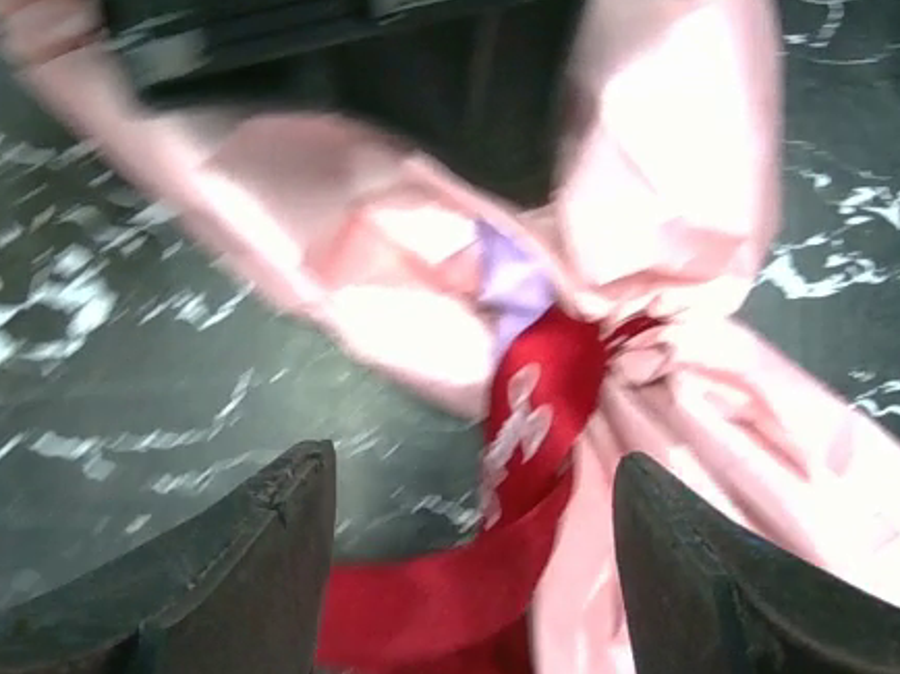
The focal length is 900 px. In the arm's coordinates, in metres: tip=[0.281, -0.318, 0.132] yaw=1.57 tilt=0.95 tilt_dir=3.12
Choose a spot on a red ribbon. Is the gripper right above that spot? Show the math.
Red ribbon: pixel (424, 614)
Going straight down, the gripper lands at: (462, 449)
Error right in the picture ≈ -0.009 m
Error up in the picture ≈ -0.036 m
Picture right, in the arm's axes = (cos(yaw), sin(yaw)) = (cos(1.57), sin(1.57)) = (0.001, 1.000)
Picture up, in the arm's axes = (-sin(yaw), cos(yaw)) = (-1.000, 0.001)
Move = error right × picture right + error up × picture up = -0.009 × (0.001, 1.000) + (-0.036) × (-1.000, 0.001) = (0.036, -0.009) m
New position = tip + move = (0.281, -0.318) + (0.036, -0.009) = (0.317, -0.327) m
Distance to move = √(0.036² + (-0.009)²) = 0.037 m
Lined up (within 0.02 m)? 0.037 ≥ 0.02, so no
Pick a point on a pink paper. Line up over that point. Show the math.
Pink paper: pixel (332, 214)
Going straight down, the gripper lands at: (462, 449)
Error right in the picture ≈ -0.033 m
Error up in the picture ≈ 0.060 m
Picture right, in the arm's axes = (cos(yaw), sin(yaw)) = (cos(1.57), sin(1.57)) = (0.001, 1.000)
Picture up, in the arm's axes = (-sin(yaw), cos(yaw)) = (-1.000, 0.001)
Move = error right × picture right + error up × picture up = -0.033 × (0.001, 1.000) + 0.060 × (-1.000, 0.001) = (-0.060, -0.033) m
New position = tip + move = (0.281, -0.318) + (-0.060, -0.033) = (0.221, -0.351) m
Distance to move = √((-0.060)² + (-0.033)²) = 0.068 m
Lined up to begin with (within 0.02 m)? 0.068 ≥ 0.02, so no
